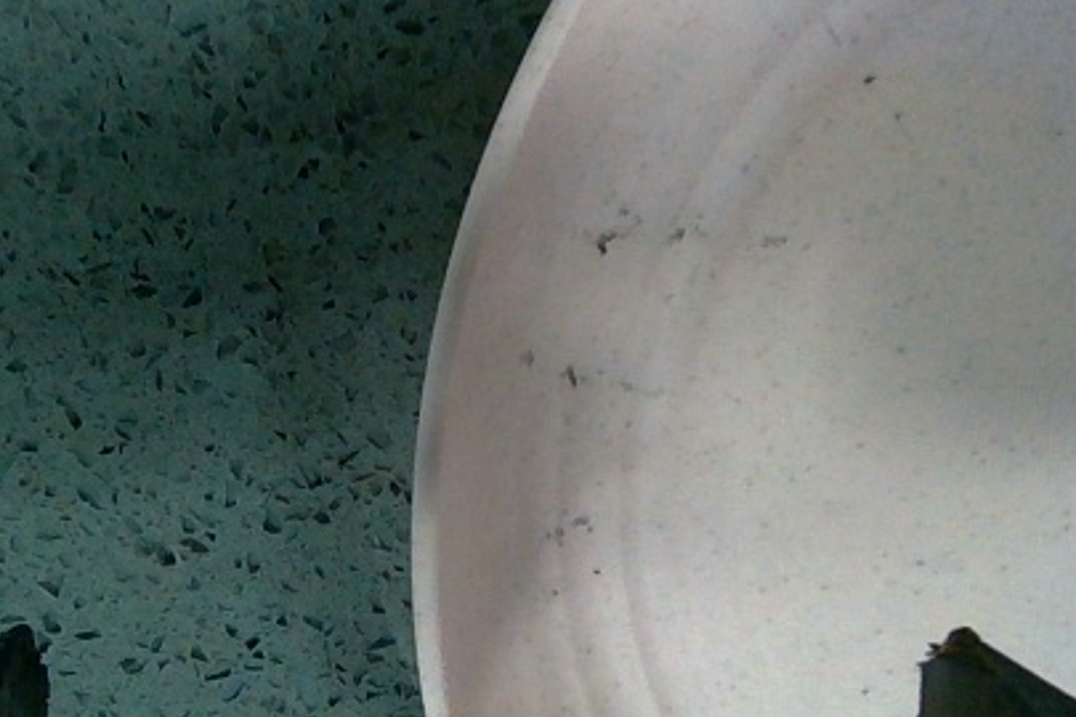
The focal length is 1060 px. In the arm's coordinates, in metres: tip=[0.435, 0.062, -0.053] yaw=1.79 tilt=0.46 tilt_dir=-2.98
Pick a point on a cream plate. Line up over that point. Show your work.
Cream plate: at (838, 343)
Spot straight below the gripper: (465, 645)
Error right in the image ≈ 0.049 m
Error up in the image ≈ 0.033 m
Image right, in the arm's axes = (cos(yaw), sin(yaw)) = (cos(1.79), sin(1.79)) = (-0.217, 0.976)
Image up, in the arm's axes = (-sin(yaw), cos(yaw)) = (-0.976, -0.217)
Move = error right · image right + error up · image up = 0.049 · (-0.217, 0.976) + 0.033 · (-0.976, -0.217) = (-0.043, 0.041) m
Goal = tip + move = (0.435, 0.062) + (-0.043, 0.041) = (0.392, 0.103) m
Length of the move = √((-0.043)² + 0.041²) = 0.059 m
Lined up before the move (within 0.02 m)? 0.059 ≥ 0.02, so no
